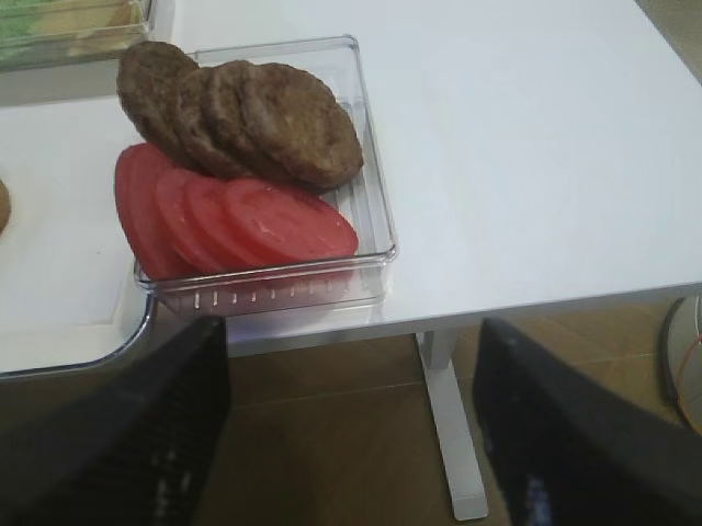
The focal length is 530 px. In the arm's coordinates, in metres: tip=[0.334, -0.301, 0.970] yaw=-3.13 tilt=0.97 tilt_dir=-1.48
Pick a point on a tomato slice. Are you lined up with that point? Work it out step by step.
Tomato slice: pixel (286, 224)
Spot straight below the gripper: (386, 485)
Offset right in the image ≈ -0.049 m
Offset up in the image ≈ 0.129 m
Image right, in the arm's axes = (cos(yaw), sin(yaw)) = (cos(-3.13), sin(-3.13)) = (-1.000, -0.012)
Image up, in the arm's axes = (-sin(yaw), cos(yaw)) = (0.012, -1.000)
Move = offset right · image right + offset up · image up = -0.049 · (-1.000, -0.012) + 0.129 · (0.012, -1.000) = (0.051, -0.128) m
Goal = tip + move = (0.334, -0.301) + (0.051, -0.128) = (0.385, -0.429) m
Distance to move = √(0.051² + (-0.128)²) = 0.138 m
Lined up (within 0.02 m)? 0.138 ≥ 0.02, so no
